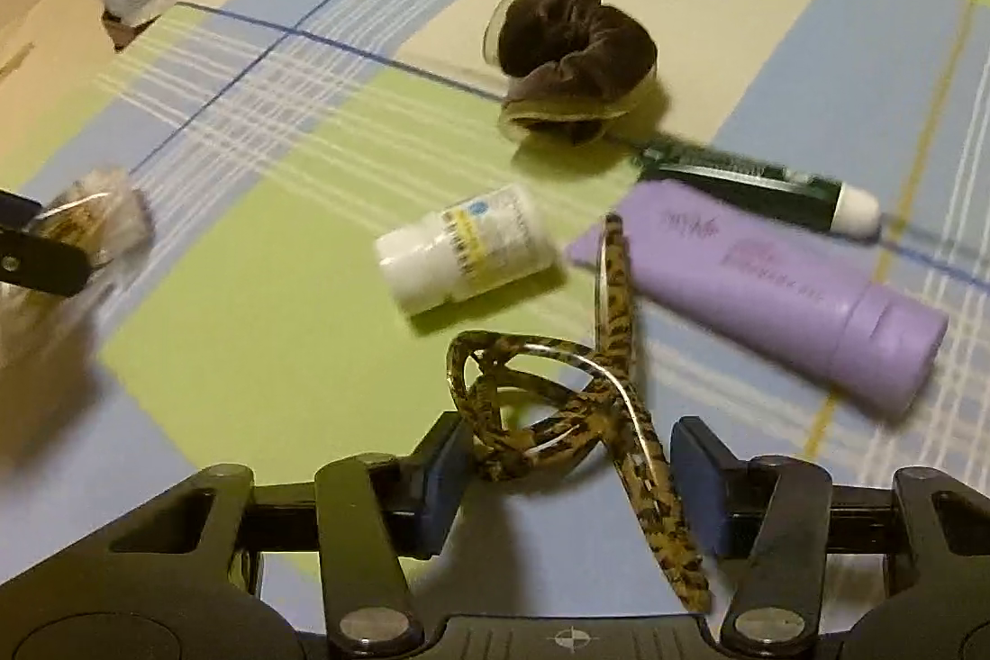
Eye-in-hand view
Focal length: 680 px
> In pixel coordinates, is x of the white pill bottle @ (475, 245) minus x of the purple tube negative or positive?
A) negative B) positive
A) negative
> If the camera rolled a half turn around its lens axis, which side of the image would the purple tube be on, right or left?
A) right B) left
B) left
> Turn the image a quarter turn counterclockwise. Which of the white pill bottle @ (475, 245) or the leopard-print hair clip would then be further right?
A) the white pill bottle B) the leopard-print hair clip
B) the leopard-print hair clip
